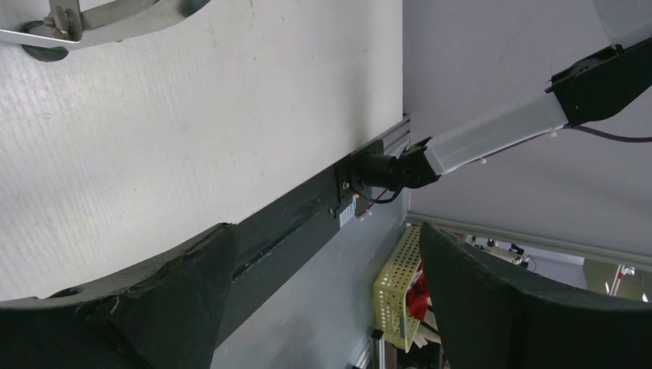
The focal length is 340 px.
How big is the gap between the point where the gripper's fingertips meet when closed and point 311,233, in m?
0.376

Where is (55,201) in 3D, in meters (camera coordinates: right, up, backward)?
(-0.187, -0.009, -0.223)

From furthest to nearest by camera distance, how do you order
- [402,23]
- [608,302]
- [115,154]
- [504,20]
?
[402,23]
[504,20]
[115,154]
[608,302]

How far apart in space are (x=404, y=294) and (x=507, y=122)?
0.437m

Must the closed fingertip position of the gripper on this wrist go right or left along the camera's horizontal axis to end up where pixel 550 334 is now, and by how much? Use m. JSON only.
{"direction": "right", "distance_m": 0.041}

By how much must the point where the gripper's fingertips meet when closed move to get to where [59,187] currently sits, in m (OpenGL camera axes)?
(-0.183, 0.018, -0.074)

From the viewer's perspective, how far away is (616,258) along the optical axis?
0.718 m

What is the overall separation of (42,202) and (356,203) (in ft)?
1.629

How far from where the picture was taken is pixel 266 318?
449mm

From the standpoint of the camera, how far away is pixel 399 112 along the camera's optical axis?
79.4cm

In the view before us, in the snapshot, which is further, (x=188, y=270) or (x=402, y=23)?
(x=402, y=23)

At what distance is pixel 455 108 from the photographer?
0.803 meters

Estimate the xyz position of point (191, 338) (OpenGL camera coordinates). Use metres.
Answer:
(-0.043, -0.046, -0.101)

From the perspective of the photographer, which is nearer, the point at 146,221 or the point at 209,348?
the point at 209,348

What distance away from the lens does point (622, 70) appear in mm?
375

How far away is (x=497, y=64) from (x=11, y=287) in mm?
837

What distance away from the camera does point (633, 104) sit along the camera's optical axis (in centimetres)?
63.2

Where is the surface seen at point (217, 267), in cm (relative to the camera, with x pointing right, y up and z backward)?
(-4.2, -3.0, -12.3)

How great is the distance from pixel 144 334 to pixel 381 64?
0.675 metres

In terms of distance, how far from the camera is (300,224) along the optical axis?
1.614ft

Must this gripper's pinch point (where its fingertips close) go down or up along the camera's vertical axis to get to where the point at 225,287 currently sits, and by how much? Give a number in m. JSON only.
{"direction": "down", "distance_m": 0.021}

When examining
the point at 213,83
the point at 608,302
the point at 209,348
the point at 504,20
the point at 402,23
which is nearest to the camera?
the point at 608,302

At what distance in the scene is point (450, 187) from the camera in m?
0.883

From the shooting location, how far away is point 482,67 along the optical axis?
742 mm

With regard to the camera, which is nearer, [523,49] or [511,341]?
[511,341]

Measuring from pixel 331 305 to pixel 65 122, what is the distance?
51.0 cm

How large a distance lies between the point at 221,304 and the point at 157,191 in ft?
0.647
